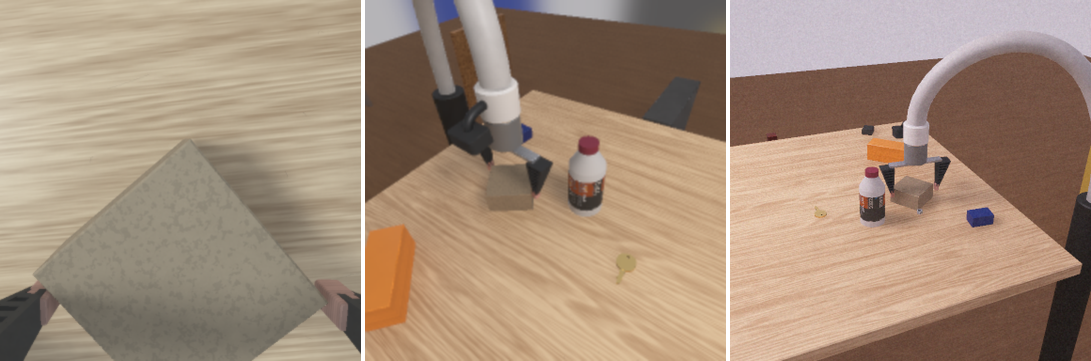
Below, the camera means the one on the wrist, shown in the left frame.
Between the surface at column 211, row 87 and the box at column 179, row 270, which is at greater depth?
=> surface at column 211, row 87
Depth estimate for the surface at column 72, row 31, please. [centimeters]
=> 13.7
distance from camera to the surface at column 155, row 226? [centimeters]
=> 11.0
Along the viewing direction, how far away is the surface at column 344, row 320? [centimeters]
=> 11.4
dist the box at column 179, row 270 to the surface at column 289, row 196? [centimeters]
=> 7.0
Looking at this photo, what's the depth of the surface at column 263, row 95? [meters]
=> 0.146
